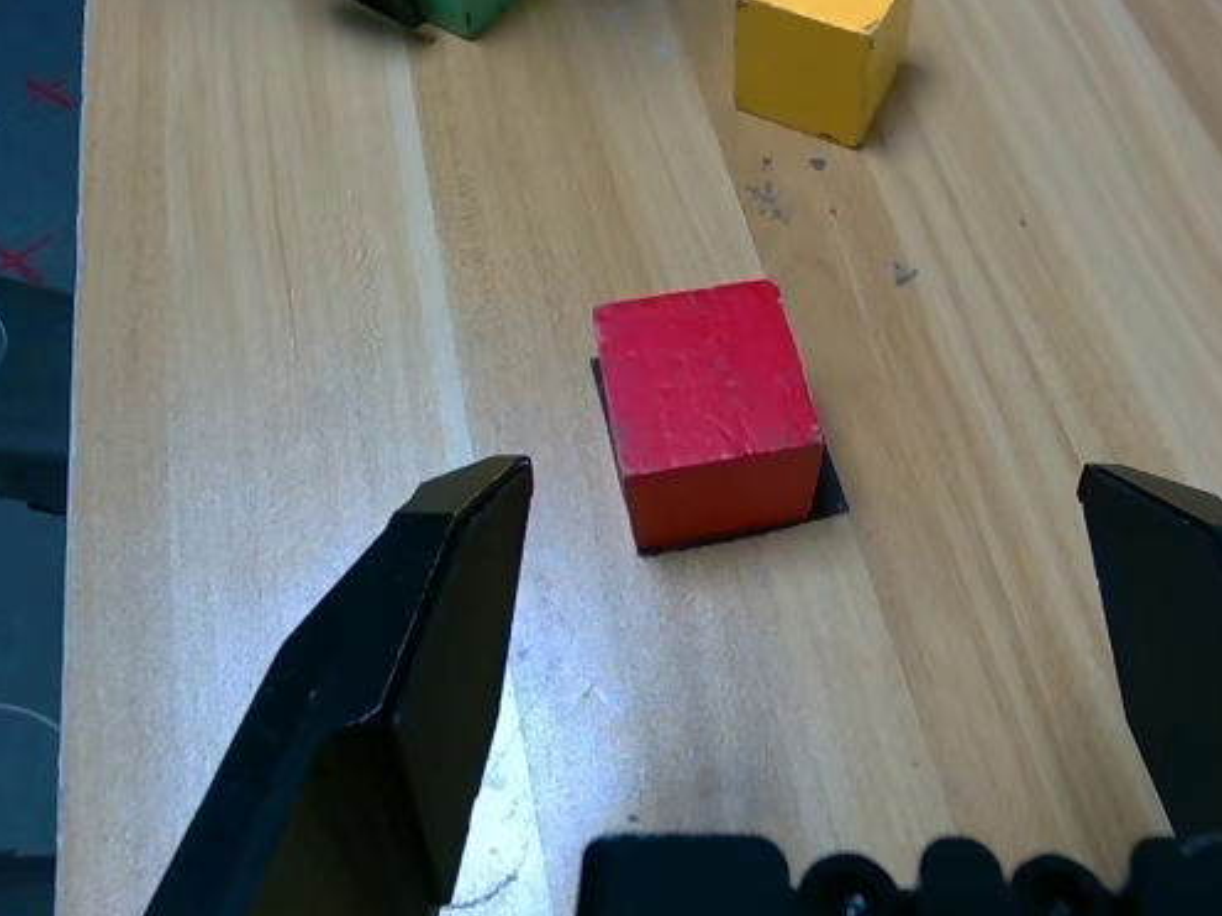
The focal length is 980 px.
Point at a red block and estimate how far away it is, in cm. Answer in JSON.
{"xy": [719, 445], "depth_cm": 18.4}
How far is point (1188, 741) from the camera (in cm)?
10.0
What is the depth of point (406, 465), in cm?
22.5
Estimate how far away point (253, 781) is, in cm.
7.2
